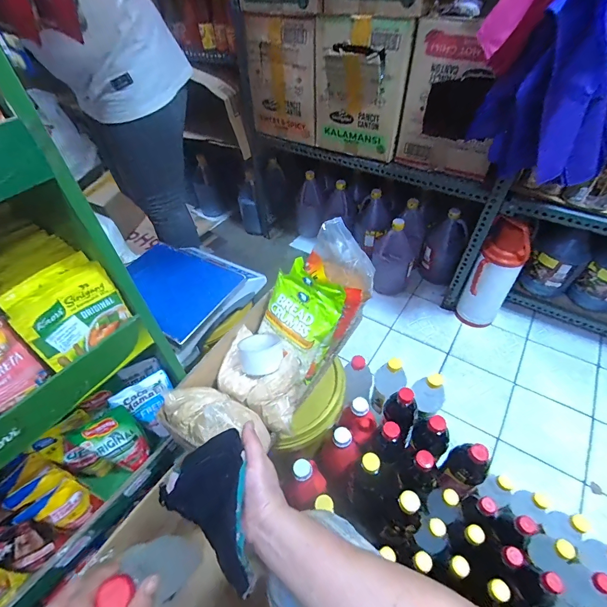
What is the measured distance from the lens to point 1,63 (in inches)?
10.63

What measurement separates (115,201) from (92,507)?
4.276ft

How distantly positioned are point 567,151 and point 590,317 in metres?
0.684

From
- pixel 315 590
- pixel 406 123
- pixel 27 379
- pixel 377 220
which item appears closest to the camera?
pixel 315 590

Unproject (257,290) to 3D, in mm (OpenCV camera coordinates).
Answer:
(-125, -36, 911)

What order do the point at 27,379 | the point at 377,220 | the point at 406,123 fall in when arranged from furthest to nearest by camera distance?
the point at 377,220
the point at 406,123
the point at 27,379

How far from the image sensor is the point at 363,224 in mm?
1444

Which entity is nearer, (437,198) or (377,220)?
(437,198)

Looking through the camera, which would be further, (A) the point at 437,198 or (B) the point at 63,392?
(A) the point at 437,198

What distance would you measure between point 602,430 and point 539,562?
466 millimetres

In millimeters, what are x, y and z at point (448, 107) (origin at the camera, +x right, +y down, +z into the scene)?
(369, -498, 855)

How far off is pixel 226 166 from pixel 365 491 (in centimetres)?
139.8

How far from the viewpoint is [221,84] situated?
119.2 centimetres

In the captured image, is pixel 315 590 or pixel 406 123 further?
pixel 406 123

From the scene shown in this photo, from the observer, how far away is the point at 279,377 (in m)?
0.610

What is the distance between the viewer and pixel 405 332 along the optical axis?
3.880 ft

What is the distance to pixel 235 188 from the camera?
160.1 centimetres

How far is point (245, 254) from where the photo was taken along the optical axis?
1.591m

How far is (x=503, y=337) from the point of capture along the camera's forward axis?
1.160 metres

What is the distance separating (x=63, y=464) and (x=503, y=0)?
1126 mm

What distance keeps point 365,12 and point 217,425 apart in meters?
0.985

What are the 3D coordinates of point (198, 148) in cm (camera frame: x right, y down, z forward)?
(-47.5, -70.3, 152.6)

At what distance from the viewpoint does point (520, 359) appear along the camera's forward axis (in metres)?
1.141
